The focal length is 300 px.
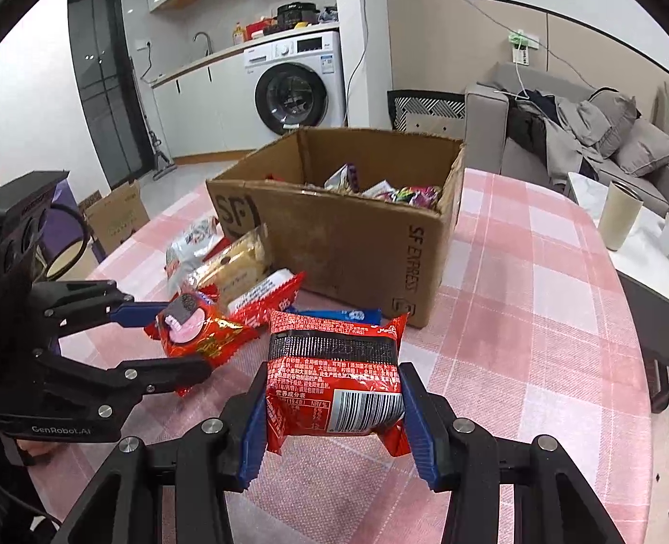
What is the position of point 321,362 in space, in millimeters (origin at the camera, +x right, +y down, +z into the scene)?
(-5, 34, 106)

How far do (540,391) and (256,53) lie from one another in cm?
231.4

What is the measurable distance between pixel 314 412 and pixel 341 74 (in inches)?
77.48

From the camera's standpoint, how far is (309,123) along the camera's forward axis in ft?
6.02

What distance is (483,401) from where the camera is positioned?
0.20m

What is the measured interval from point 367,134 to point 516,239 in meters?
0.24

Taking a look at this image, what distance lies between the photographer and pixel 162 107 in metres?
2.31

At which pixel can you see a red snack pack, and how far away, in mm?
[335,374], 103 mm

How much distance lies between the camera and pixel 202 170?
2447mm

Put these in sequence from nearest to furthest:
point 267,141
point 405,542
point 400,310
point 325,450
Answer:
point 405,542, point 325,450, point 400,310, point 267,141

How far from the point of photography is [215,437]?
6.7cm

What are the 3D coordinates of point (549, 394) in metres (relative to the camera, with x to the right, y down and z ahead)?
(0.187, 0.101, 0.187)

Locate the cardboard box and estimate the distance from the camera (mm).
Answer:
(357, 250), 232 mm

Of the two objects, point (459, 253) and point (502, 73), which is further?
point (502, 73)

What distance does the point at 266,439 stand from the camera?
0.09 metres

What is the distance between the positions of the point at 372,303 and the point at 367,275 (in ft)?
0.11

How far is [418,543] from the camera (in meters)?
0.12

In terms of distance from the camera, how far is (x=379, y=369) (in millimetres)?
107

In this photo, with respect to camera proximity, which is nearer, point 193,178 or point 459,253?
point 459,253
